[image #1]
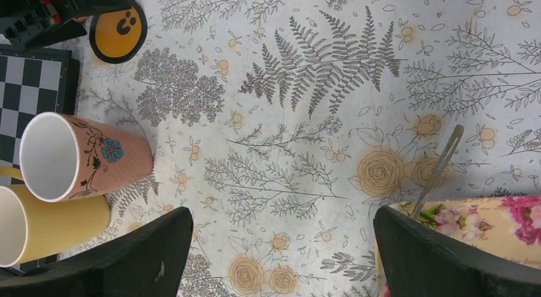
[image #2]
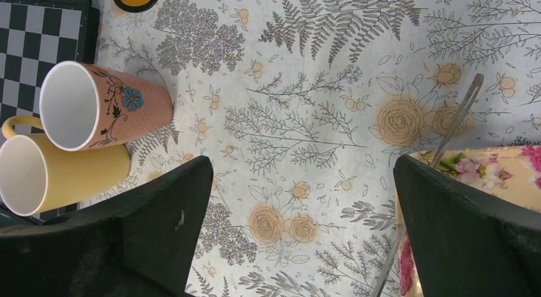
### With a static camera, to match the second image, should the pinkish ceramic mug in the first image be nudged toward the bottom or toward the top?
toward the top

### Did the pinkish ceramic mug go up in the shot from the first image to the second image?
yes

